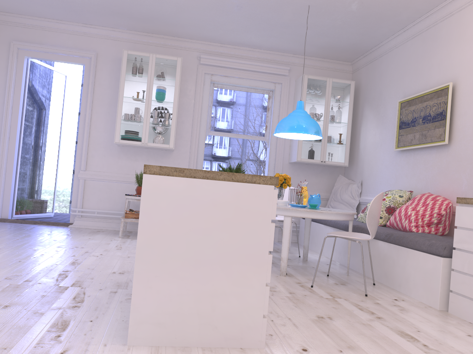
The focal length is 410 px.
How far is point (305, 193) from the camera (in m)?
4.438
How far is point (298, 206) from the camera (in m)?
4.079
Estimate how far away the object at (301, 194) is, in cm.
427.9
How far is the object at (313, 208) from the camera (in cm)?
398.2
